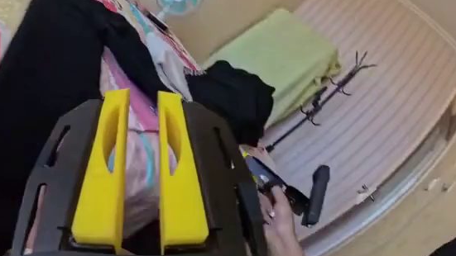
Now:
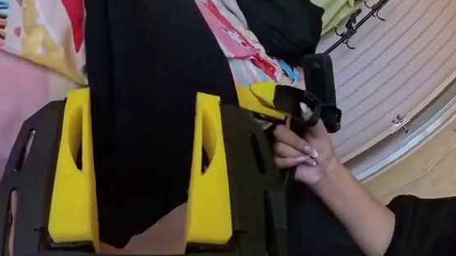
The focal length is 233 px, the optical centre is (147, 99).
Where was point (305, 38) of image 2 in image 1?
[250, 115]
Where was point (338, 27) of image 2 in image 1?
[303, 106]
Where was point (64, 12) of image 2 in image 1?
out of view
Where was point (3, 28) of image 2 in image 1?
out of view
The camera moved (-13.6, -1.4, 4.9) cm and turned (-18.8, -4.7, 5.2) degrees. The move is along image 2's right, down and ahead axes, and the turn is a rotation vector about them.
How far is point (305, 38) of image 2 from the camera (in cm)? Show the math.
Match in image 1: (250, 115)
Lens distortion: too large to triangulate
Depth by eye ≈ 76.7 cm
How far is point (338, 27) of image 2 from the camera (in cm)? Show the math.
Match in image 1: (303, 106)
Lens distortion: too large to triangulate
Depth by eye ≈ 198.0 cm
